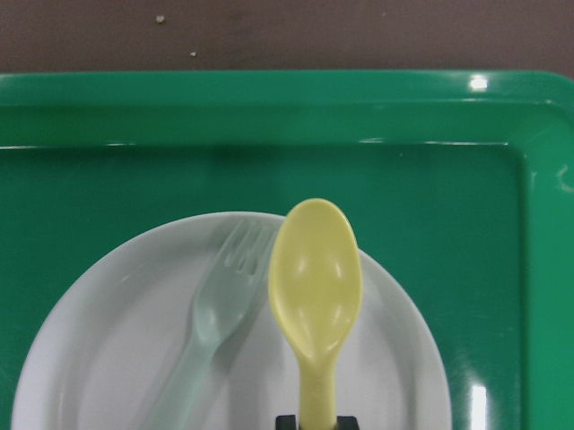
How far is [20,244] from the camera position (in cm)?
19.6

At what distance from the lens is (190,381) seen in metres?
0.186

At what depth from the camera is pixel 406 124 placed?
0.188 meters

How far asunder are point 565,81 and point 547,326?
11.0 centimetres

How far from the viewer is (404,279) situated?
20.2 cm

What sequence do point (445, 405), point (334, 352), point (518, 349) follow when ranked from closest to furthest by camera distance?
point (334, 352)
point (445, 405)
point (518, 349)

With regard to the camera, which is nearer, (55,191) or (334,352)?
(334,352)

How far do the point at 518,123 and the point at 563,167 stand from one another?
0.028 metres

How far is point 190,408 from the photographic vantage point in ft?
0.620

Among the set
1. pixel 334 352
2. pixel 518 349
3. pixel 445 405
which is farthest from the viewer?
pixel 518 349

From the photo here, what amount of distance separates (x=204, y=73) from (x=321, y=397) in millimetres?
132

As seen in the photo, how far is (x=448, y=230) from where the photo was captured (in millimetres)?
203

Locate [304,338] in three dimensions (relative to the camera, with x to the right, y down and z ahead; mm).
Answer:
(6, 43, 146)

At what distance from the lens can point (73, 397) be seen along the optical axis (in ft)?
0.616

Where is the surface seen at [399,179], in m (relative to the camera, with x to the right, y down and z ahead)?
(0.055, -0.018, 0.203)

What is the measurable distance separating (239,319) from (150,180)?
78 millimetres

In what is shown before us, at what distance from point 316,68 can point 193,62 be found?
0.198 ft

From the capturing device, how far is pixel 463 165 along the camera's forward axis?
8.03 inches

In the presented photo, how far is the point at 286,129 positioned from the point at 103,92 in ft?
0.255

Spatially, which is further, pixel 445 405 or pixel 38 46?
pixel 38 46

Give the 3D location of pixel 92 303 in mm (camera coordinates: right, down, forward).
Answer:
(-85, 38, 182)

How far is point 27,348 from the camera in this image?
7.66 inches
